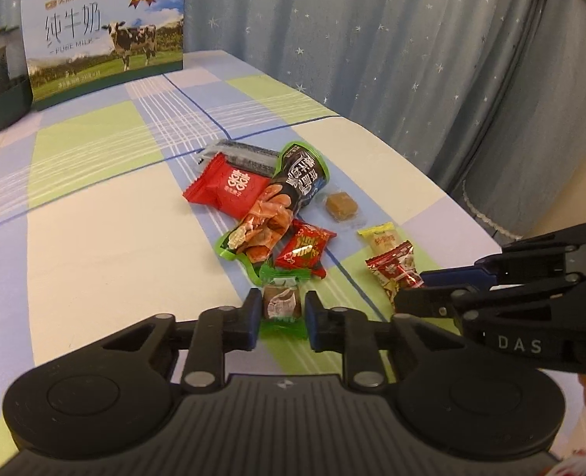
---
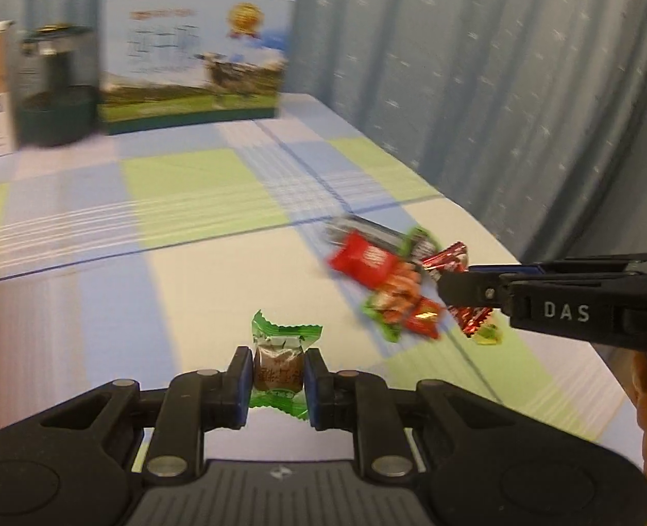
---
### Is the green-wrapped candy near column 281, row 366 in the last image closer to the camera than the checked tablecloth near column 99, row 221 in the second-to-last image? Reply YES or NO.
YES

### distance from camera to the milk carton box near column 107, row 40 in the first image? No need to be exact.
~297 mm

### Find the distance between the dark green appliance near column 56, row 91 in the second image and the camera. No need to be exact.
~385 mm

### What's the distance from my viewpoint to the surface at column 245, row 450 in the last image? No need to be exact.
~213 mm

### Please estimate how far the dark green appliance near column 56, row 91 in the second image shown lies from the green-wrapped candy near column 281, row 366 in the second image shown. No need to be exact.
~497 mm

